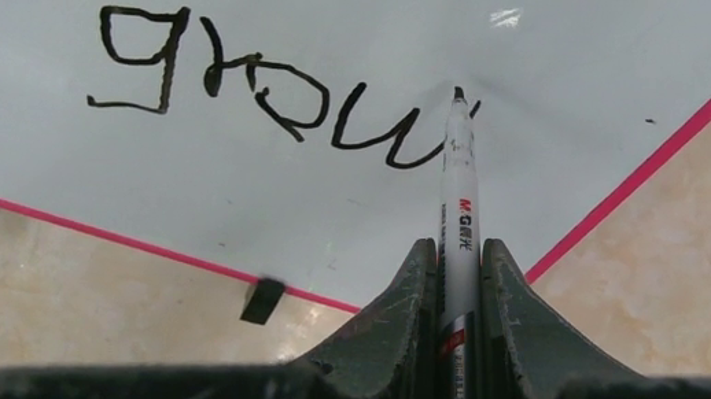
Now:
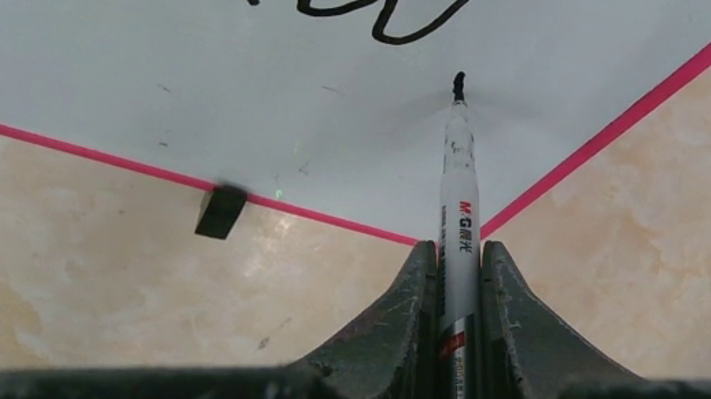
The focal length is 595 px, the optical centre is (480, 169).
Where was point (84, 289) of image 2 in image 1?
hidden
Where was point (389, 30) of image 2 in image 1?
[398, 159]
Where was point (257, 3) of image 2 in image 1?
[302, 141]
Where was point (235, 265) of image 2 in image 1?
[270, 348]
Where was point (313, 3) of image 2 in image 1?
[343, 140]
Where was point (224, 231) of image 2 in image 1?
[264, 317]
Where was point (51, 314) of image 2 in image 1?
hidden
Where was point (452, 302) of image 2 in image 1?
on the gripper
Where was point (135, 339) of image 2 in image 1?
out of view
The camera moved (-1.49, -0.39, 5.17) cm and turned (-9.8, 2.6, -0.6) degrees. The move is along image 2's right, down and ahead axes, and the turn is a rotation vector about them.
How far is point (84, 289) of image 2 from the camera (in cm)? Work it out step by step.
In image 1: hidden, so can't triangulate
Estimated depth ≈ 26.2 cm
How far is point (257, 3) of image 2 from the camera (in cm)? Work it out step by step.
In image 1: (302, 141)
Lens distortion: small
With the camera's turn undone = (302, 141) rotated by (9.8, -2.6, 0.6) degrees = (268, 34)
Parallax in y = 34 - 3 = 31 px
Pixels from centre = 34 - 169 = -135 px
Depth = (focal length * move down - pixels from centre * move ahead) / parallax = (595 * (-0.39) - (-135) * 5.17) / 31 = (-232.05 - (-697.95)) / 31 = 465.9 / 31 = 15.0 cm
